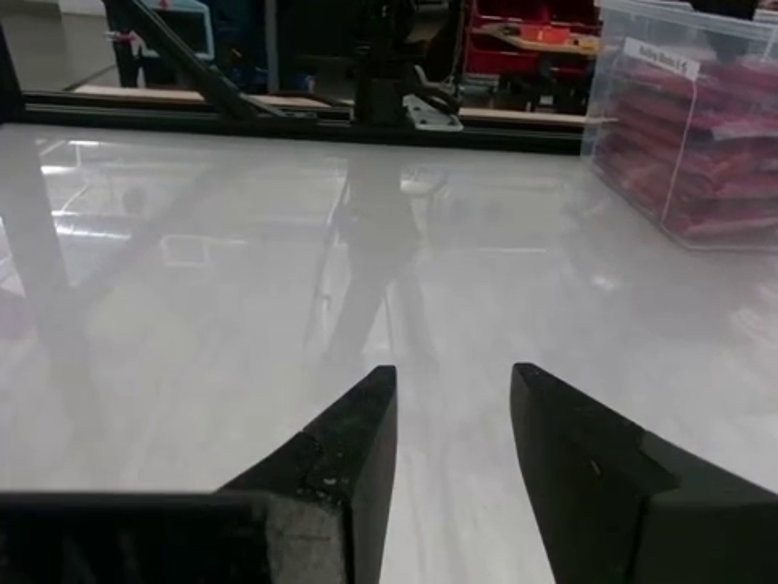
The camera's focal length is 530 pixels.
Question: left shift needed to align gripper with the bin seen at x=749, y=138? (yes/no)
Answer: No

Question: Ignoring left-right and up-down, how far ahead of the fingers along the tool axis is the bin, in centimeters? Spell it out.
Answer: Twenty-six centimetres

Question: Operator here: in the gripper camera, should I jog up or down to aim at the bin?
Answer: Up

